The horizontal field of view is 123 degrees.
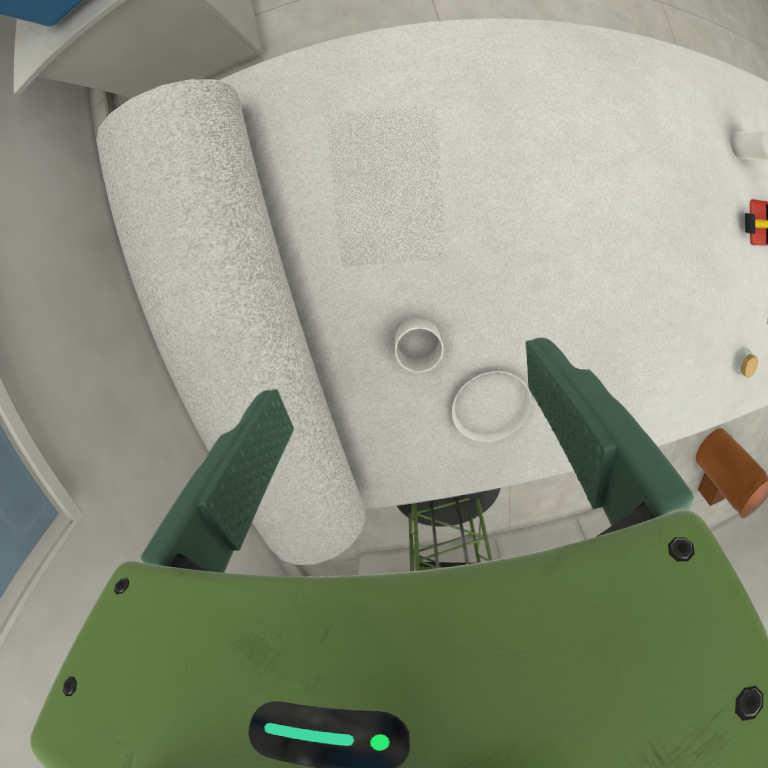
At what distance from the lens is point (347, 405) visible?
30.49 inches

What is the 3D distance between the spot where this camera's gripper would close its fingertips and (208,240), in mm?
425

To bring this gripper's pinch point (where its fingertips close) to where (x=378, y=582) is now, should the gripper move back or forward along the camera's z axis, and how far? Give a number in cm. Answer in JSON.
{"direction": "back", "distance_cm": 10.1}

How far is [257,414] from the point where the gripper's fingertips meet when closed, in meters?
0.059

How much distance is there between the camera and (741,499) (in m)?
1.286

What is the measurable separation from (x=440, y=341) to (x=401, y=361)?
0.084 meters

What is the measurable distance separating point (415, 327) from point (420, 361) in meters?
0.097

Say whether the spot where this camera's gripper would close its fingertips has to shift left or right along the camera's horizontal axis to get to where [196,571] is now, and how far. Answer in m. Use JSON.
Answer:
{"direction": "left", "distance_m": 0.041}

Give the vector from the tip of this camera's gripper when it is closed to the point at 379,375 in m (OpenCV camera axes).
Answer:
(-0.017, -0.019, 0.592)

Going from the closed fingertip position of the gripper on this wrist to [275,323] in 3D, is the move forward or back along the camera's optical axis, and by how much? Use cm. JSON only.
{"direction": "forward", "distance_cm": 38.7}

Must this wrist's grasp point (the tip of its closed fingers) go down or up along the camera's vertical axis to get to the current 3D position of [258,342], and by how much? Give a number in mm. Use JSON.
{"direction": "up", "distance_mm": 64}

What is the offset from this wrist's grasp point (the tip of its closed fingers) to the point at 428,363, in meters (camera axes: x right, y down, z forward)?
(0.079, -0.042, 0.540)

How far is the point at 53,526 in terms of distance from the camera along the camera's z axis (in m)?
0.755

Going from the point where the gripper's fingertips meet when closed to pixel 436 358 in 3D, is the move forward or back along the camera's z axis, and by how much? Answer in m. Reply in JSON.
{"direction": "forward", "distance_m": 0.528}

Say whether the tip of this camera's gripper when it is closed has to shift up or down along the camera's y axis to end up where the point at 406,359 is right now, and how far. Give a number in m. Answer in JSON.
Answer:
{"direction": "up", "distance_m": 0.050}

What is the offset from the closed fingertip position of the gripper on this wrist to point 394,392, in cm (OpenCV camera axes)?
(1.5, 1.6, 61.0)

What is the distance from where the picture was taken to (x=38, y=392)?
809mm

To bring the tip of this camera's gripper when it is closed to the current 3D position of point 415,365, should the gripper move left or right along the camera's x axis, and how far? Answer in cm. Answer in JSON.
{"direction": "right", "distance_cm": 5.4}

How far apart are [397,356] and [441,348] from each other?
83mm

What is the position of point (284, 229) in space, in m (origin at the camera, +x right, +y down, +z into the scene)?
(-0.184, -0.286, 0.602)
